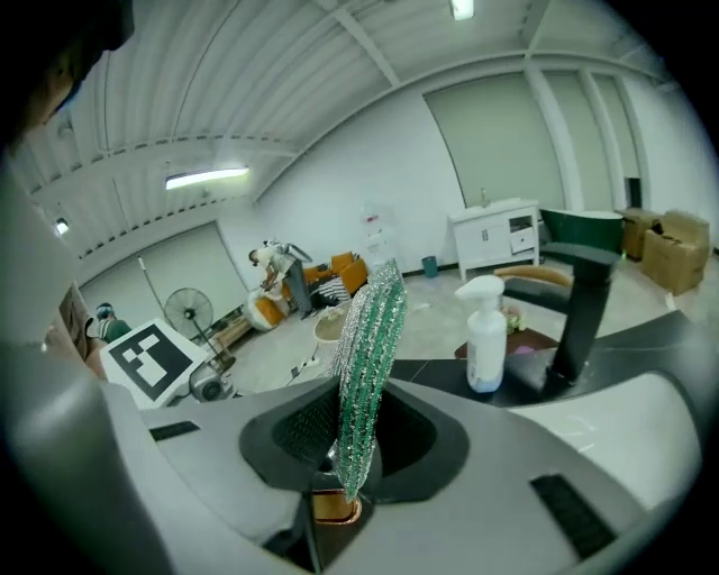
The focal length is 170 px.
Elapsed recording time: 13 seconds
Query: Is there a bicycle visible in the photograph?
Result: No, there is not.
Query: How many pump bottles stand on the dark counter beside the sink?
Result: There is one pump bottle on the counter.
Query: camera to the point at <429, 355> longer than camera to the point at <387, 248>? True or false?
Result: false
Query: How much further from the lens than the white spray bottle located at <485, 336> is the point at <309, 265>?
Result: 3.51 meters
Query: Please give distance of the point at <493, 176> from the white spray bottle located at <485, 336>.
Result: 2.78 meters
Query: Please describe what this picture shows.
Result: A fisheye view shows a gripper holding a green and silver striped scouring pad beside a sink in a large white room, with people, furniture and cardboard boxes in the background.
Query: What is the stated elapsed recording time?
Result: 13 seconds
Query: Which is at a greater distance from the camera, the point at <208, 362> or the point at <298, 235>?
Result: the point at <298, 235>
